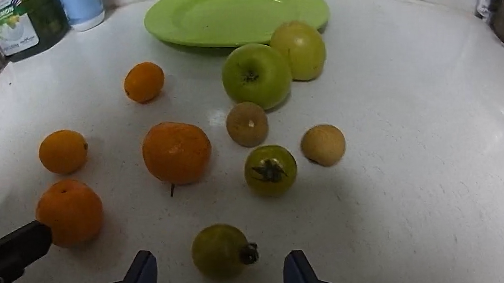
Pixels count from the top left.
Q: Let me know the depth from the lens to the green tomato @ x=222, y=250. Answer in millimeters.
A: 134
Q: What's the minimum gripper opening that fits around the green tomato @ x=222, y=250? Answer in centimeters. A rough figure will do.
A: 3
